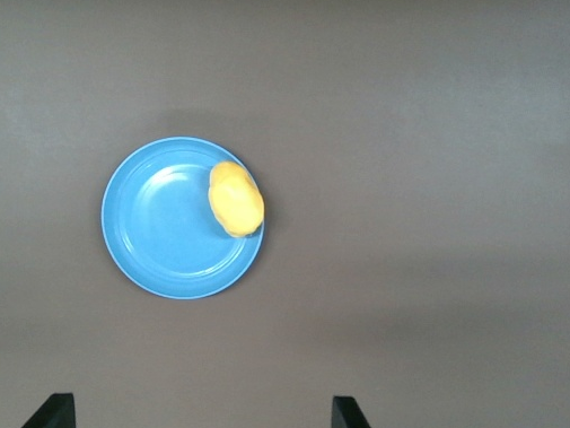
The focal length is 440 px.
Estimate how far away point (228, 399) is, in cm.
59.1
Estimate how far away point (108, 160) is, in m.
0.55
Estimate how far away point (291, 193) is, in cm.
55.1
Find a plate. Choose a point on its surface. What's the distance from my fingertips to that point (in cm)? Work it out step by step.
Where the fingertips would meet: pixel (207, 405), depth ~ 16.4 cm
Plate: pixel (164, 238), depth ~ 55.5 cm
Ahead = object depth - fingertip depth = 55.5 - 16.4 = 39.1 cm
Right of the fingertips ~ -8.1 cm
Down from the fingertips ~ -7.0 cm
Total distance = sqrt(ahead**2 + right**2 + down**2) = sqrt(39.1**2 + (-8.1)**2 + (-7.0)**2) = 40.5 cm
